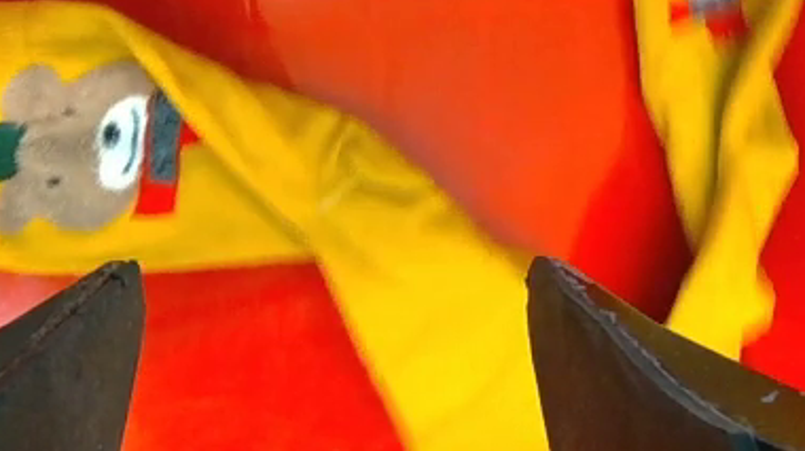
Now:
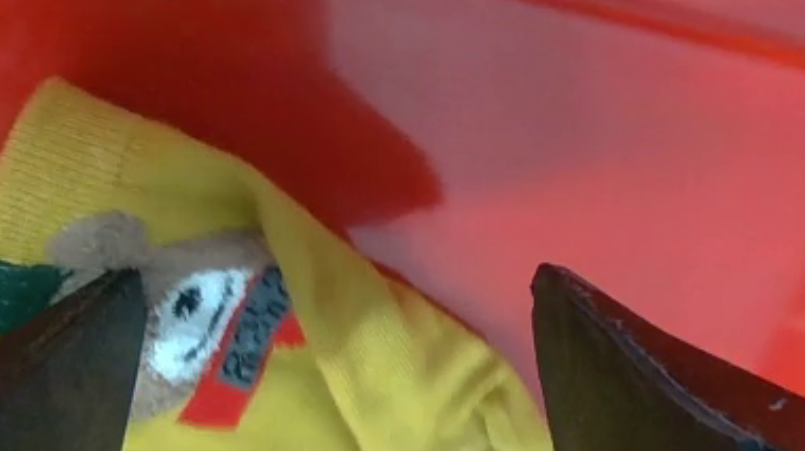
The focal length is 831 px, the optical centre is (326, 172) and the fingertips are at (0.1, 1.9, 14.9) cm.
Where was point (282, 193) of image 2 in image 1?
[134, 22]
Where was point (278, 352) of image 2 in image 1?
[185, 150]
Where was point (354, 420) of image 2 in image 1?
[251, 180]
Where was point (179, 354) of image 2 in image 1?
[118, 171]
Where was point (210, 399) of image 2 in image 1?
[150, 195]
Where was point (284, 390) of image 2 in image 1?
[198, 175]
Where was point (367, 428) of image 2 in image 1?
[267, 188]
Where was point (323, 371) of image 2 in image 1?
[214, 148]
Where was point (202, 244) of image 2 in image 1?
[97, 74]
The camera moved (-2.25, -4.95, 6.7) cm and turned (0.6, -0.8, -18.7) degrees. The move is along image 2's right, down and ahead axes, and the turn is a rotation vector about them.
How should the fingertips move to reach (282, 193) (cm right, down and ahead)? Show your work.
Same point in image 1: (134, 22)
Lens distortion: small
Without the rotation = (134, 22) rotated by (-0.6, 0.8, 18.7) degrees = (203, -20)
Disparity in y = -20 - 193 = -213 px
Pixels from centre = -20 - 172 = -192 px
Depth = (focal length * move down - pixels from centre * move ahead) / disparity = (831 * (-4.95) - (-192) * 6.7) / (-213) = (-4113.45 - (-1286.4)) / (-213) = -2827.05 / (-213) = 13.3 cm
Right of the camera = (x - centre x) * depth / focal length = (282 - 326) * 13.3 / 831 = -0.7 cm
Down from the camera = (y - centre y) * depth / focal length = (193 - 172) * 13.3 / 831 = 0.3 cm
From the fingertips = (right, down, depth) - fingertips = (-0.7, 0.3, 13.3) - (0.1, 1.9, 14.9) = (-0.8, -1.6, -1.6) cm
Would closing now pinch that exact spot? no
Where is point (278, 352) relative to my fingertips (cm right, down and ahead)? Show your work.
Same point in image 1: (185, 150)
Lens distortion: small
Without the rotation = (185, 150) rotated by (-0.6, 0.8, 18.7) degrees = (210, 117)
Disparity in y = 117 - 352 = -235 px
Pixels from centre = 117 - 172 = -55 px
Depth = (focal length * move down - pixels from centre * move ahead) / disparity = (831 * (-4.95) - (-55) * 6.7) / (-235) = (-4113.45 - (-368.5)) / (-235) = -3744.95 / (-235) = 15.9 cm
Right of the camera = (x - centre x) * depth / focal length = (278 - 326) * 15.9 / 831 = -0.9 cm
Down from the camera = (y - centre y) * depth / focal length = (352 - 172) * 15.9 / 831 = 3.4 cm
From the fingertips = (right, down, depth) - fingertips = (-0.9, 3.4, 15.9) - (0.1, 1.9, 14.9) = (-1.0, 1.5, 1.0) cm
Would closing now pinch that exact spot? maybe
